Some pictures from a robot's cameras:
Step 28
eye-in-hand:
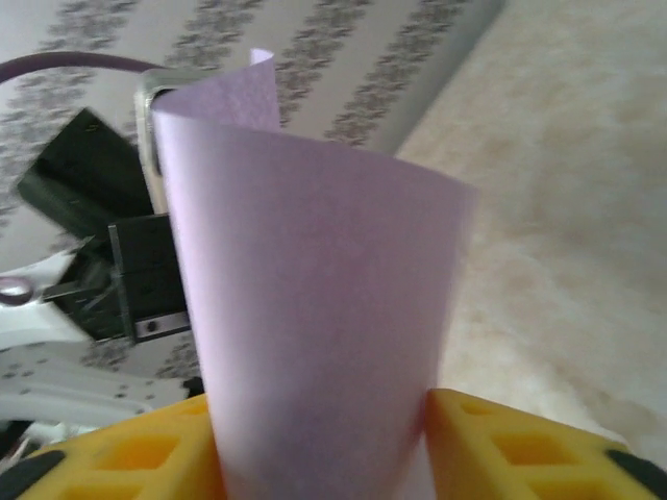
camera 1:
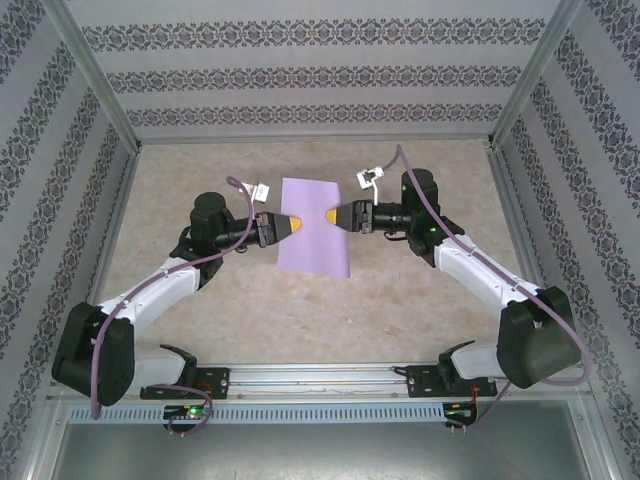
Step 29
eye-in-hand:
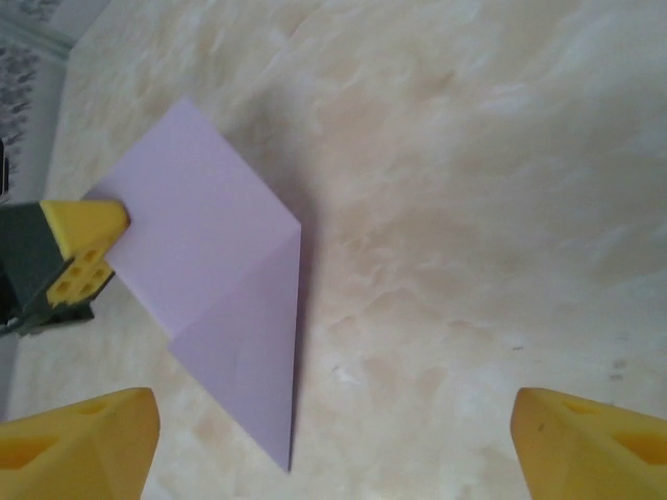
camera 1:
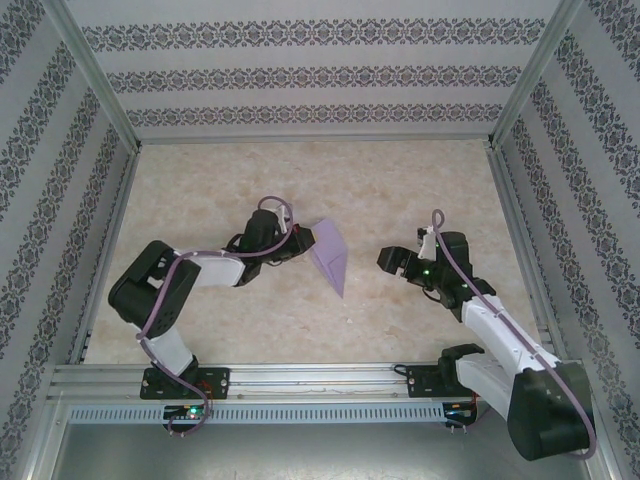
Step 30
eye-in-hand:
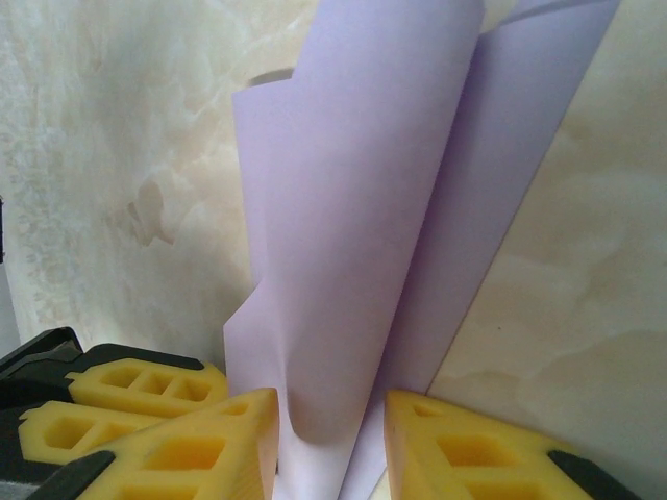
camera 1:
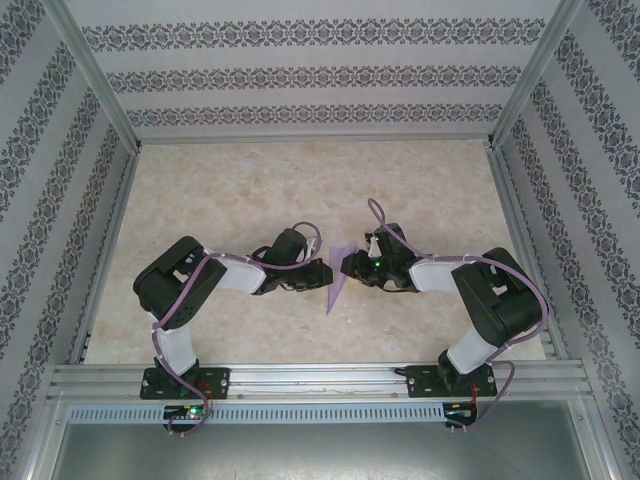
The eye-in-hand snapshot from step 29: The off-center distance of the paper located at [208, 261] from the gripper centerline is 0.068 meters to the left.
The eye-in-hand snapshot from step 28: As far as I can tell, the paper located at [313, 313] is 0.068 meters from the camera.
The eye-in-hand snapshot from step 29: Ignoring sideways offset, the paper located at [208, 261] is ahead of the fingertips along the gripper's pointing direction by 0.131 meters.
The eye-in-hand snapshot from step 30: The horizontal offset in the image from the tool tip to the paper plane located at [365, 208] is 0.005 meters to the right.
